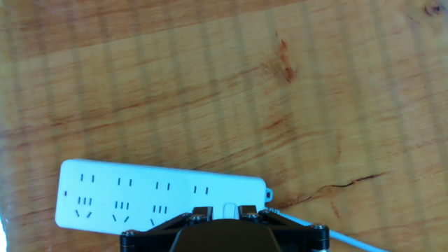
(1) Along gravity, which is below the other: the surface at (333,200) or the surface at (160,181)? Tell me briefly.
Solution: It's the surface at (333,200).
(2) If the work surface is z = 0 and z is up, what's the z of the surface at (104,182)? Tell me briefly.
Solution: It's 0.029 m up.
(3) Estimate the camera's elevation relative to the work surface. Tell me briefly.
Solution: The camera is at 0.369 m.
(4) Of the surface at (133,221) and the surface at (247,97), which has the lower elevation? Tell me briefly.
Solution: It's the surface at (247,97).
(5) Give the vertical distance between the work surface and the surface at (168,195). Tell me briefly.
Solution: Its height is 0.030 m.
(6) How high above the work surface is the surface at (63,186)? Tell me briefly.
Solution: Its height is 0.029 m.
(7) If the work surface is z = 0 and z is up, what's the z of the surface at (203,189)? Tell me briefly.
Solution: It's 0.029 m up.
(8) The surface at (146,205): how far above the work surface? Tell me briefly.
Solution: Its height is 0.030 m.
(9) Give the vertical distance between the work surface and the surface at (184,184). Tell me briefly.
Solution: It's 0.029 m up.
